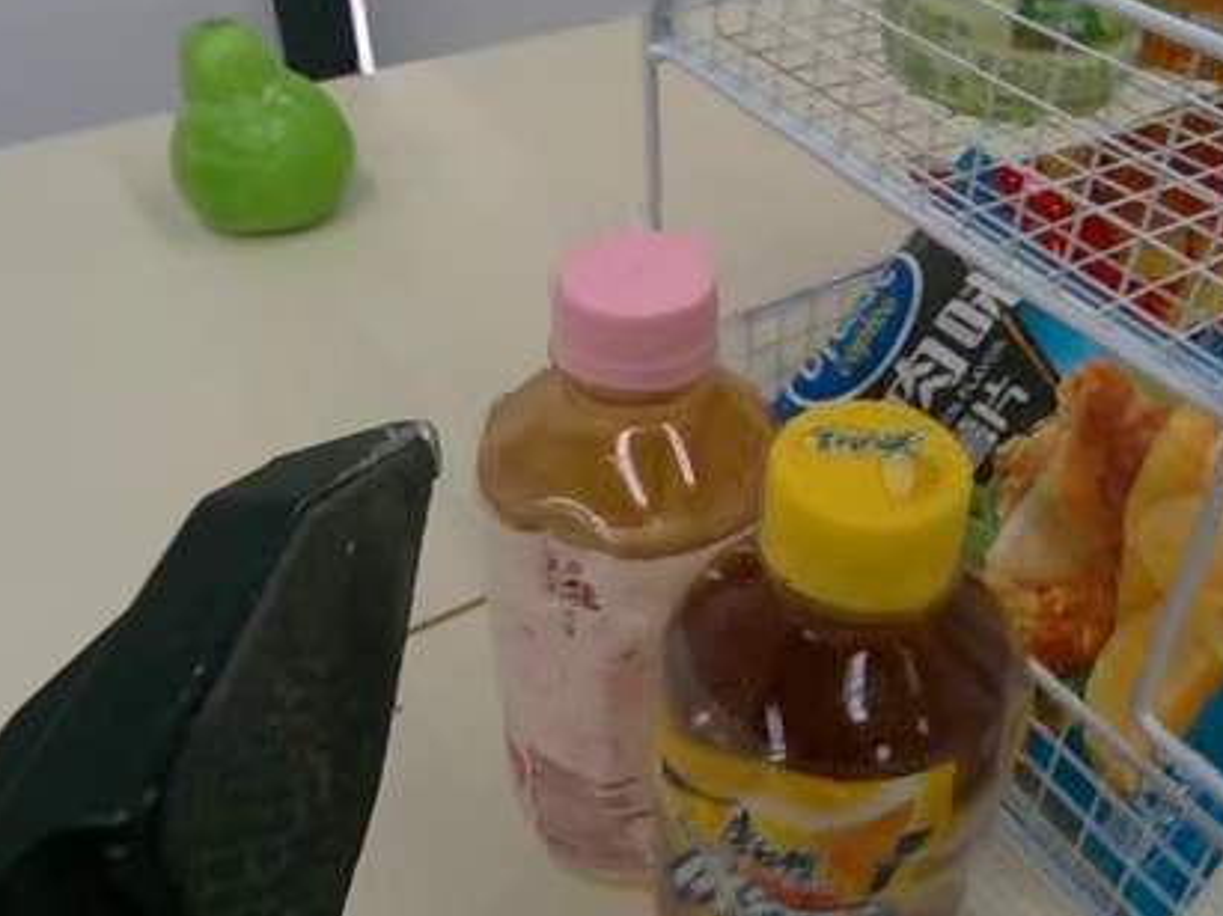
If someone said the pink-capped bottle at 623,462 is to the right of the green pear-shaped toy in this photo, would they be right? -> yes
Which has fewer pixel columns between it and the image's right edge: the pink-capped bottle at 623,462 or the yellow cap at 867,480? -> the yellow cap
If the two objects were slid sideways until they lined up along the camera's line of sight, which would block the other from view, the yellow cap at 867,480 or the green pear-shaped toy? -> the yellow cap
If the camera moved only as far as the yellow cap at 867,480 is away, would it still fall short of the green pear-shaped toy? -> yes
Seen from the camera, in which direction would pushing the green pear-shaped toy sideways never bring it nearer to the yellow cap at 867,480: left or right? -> left
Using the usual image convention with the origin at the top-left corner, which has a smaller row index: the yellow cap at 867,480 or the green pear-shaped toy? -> the green pear-shaped toy
